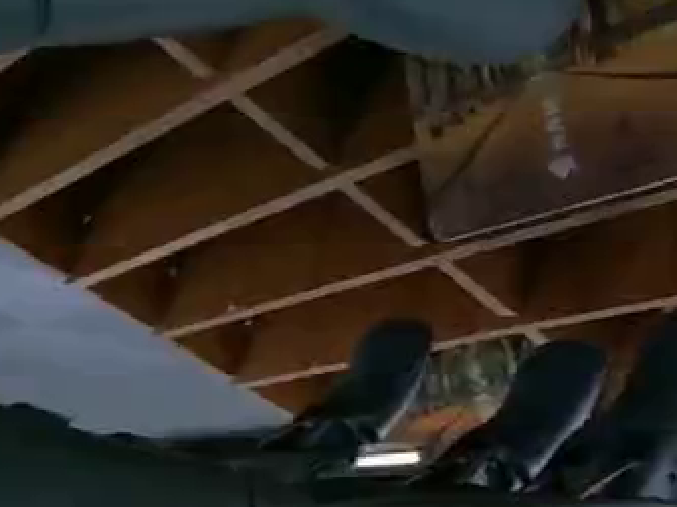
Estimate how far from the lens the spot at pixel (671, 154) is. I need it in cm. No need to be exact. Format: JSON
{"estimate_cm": 12}
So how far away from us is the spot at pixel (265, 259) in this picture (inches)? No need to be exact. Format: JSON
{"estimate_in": 9}
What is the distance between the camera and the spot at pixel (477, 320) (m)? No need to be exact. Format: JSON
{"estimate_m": 0.19}
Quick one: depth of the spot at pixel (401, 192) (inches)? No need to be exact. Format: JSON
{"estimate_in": 7}
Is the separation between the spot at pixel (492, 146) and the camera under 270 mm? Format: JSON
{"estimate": true}
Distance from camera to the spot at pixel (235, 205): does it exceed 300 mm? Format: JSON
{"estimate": false}
